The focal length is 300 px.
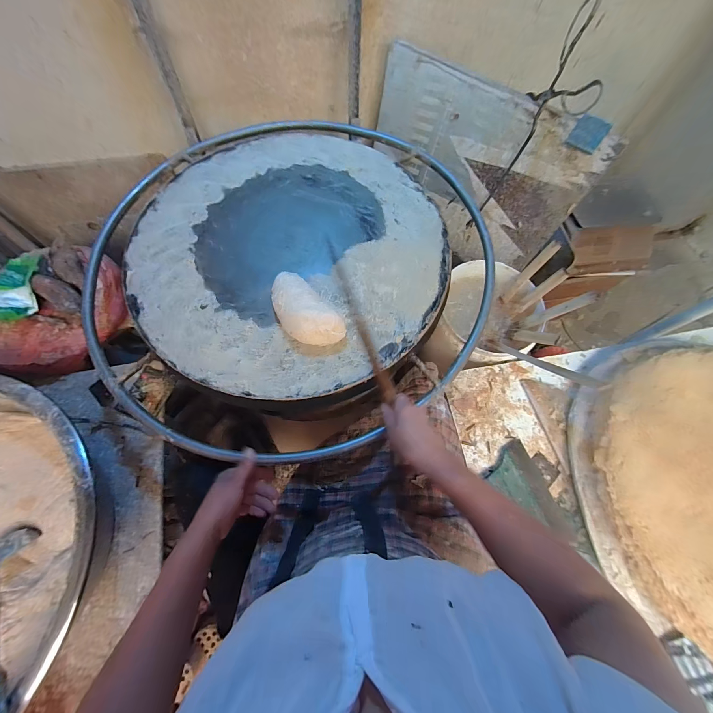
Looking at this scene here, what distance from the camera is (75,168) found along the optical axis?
845 mm

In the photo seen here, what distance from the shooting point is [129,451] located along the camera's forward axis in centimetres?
65.0

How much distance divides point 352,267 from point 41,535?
2.423ft

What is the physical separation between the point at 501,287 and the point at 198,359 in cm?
79.5

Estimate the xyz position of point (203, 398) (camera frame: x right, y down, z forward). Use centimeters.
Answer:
(-65.6, 17.9, 128.8)

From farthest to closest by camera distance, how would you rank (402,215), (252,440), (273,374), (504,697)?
(252,440) > (402,215) > (273,374) > (504,697)

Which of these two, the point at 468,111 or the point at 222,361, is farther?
the point at 468,111

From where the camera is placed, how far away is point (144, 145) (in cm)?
84.6

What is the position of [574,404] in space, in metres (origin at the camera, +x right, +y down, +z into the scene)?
(0.501, 0.109, 0.689)

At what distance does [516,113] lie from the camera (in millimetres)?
707

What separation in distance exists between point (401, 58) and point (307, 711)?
1144 millimetres

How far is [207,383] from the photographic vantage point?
1.653 ft

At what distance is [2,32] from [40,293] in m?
0.542

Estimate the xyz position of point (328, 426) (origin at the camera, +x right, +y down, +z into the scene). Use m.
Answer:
(-0.096, 0.237, 1.016)

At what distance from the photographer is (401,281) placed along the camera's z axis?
58.5 cm

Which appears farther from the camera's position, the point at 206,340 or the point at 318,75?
the point at 318,75

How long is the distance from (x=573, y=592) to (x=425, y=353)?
57.5 cm

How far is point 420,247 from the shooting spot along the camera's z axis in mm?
613

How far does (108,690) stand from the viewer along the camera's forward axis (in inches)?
11.47

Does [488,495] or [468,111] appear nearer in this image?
[488,495]

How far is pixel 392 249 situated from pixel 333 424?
620 mm

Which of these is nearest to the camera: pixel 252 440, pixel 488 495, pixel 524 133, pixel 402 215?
pixel 488 495

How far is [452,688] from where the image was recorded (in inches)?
7.38
